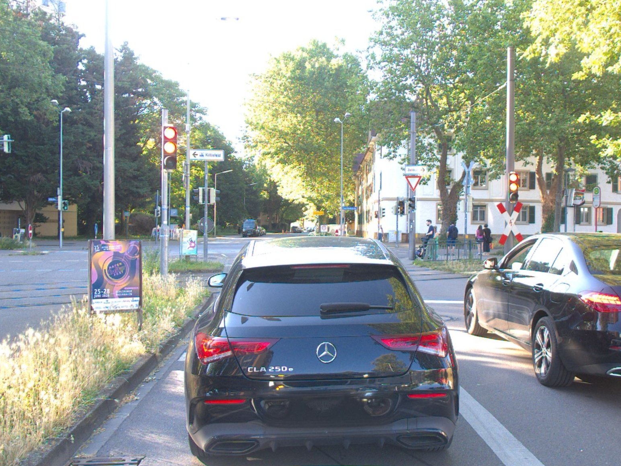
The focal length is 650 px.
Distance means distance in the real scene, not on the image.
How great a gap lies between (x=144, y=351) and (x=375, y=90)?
3668 centimetres

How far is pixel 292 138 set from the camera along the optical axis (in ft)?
210

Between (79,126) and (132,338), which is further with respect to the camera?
(79,126)

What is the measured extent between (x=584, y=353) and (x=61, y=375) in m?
4.44

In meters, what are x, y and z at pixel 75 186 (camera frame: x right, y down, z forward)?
(-19.66, -3.71, 54.17)

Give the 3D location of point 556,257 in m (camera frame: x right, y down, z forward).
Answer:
(2.54, 0.24, 6.67)

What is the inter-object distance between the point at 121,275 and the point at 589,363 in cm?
556

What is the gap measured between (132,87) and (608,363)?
60138 millimetres

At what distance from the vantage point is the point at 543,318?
6.57m

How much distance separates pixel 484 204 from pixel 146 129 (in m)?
32.0

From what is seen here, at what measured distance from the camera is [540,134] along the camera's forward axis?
3197 centimetres

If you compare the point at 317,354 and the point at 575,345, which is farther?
the point at 575,345

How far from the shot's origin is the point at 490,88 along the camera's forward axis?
3662 cm

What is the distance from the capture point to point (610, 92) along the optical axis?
116 ft

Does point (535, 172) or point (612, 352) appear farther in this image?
point (535, 172)

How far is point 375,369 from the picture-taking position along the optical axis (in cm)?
352

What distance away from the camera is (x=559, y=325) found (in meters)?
6.11

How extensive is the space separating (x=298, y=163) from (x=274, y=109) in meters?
14.3

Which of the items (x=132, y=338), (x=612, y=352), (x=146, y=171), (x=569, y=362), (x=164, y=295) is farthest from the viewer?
(x=146, y=171)

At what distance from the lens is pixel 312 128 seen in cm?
6105

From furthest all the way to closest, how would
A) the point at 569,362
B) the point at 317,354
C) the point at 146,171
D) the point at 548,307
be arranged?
the point at 146,171 > the point at 548,307 > the point at 569,362 > the point at 317,354

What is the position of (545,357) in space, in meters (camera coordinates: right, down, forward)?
(2.32, 1.17, 6.39)

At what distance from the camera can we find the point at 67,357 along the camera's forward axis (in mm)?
5595
